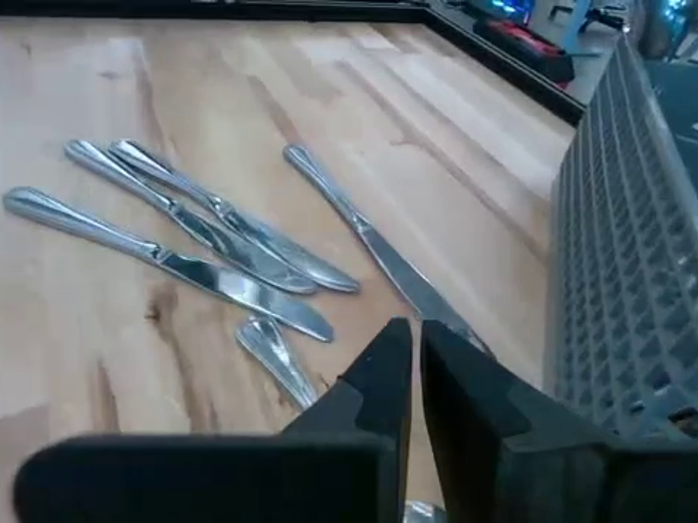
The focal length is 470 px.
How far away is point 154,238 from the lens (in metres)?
0.290

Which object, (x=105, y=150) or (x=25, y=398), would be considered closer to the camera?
(x=25, y=398)

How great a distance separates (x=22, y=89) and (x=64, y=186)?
147 mm

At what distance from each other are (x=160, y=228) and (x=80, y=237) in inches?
1.72

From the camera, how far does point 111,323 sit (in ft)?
0.797

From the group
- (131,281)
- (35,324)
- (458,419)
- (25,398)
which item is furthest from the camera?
(131,281)

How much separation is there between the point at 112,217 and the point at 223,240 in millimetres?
71

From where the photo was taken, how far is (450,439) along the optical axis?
0.078 meters

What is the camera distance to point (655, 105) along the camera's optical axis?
0.678 ft

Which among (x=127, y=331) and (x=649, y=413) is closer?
(x=649, y=413)

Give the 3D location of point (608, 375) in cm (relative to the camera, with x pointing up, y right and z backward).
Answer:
(-4.4, 10.1, -17.7)

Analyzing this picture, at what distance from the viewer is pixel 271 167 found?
0.361 meters

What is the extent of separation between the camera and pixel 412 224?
0.334m

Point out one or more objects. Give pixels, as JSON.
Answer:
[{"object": "mesh wall", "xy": [666, 276]}]

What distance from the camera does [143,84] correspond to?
428mm

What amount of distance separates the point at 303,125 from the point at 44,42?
0.269m

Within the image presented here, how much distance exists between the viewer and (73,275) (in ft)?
0.859

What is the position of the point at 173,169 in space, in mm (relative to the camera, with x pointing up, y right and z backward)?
(66, -125, -343)
